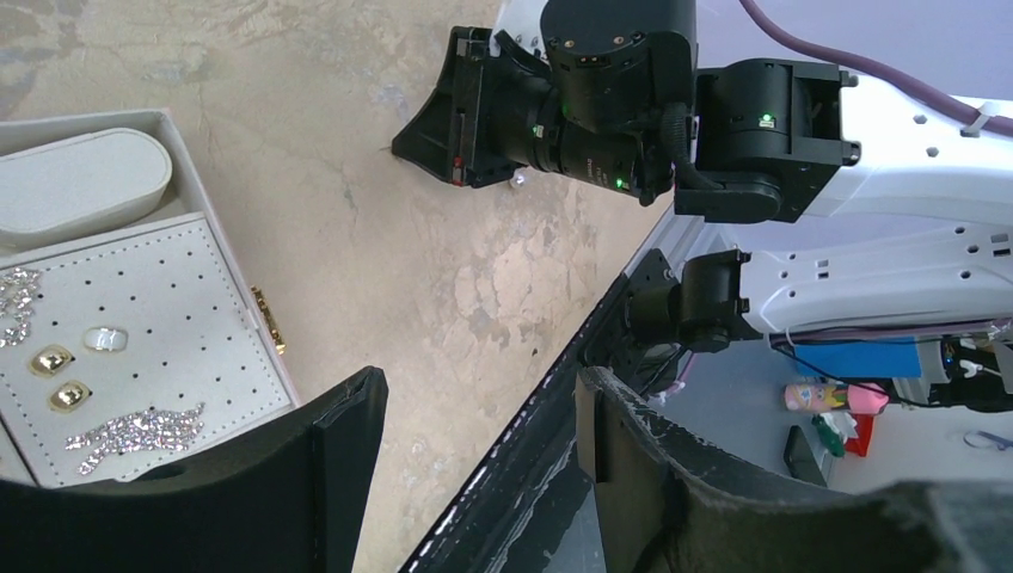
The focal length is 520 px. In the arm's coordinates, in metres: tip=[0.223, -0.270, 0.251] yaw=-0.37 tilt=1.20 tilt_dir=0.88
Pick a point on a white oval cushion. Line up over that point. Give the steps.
White oval cushion: pixel (83, 184)
Going straight down, the gripper lands at: (261, 402)
Offset right in the image ~ -0.105 m
Offset up in the image ~ 0.085 m
Image right, in the arm's axes = (cos(yaw), sin(yaw)) = (cos(-0.37), sin(-0.37)) = (0.932, -0.362)
Image up, in the arm's axes = (-sin(yaw), cos(yaw)) = (0.362, 0.932)
Move = offset right * image right + offset up * image up = -0.105 * (0.932, -0.362) + 0.085 * (0.362, 0.932) = (-0.067, 0.117) m
New position = tip + move = (0.223, -0.270) + (-0.067, 0.117) = (0.156, -0.153) m
Length of the move = sqrt((-0.067)**2 + 0.117**2) = 0.135 m
Lined up to begin with (within 0.02 m)? 0.135 >= 0.02, so no
